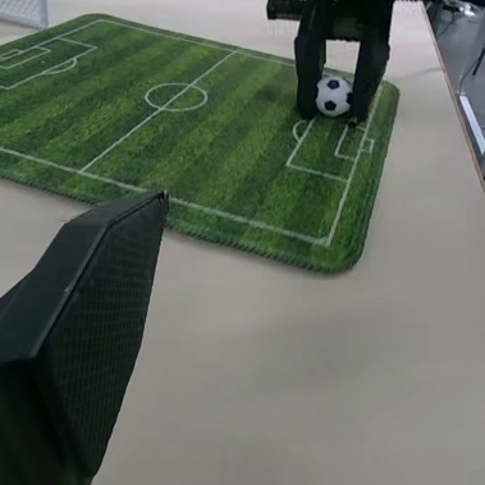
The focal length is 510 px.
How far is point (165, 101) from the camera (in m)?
0.293
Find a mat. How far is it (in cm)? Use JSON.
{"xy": [86, 115], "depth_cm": 26.5}
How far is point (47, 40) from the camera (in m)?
0.340
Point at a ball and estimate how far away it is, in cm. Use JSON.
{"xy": [334, 97], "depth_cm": 30.8}
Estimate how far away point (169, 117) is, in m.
0.279
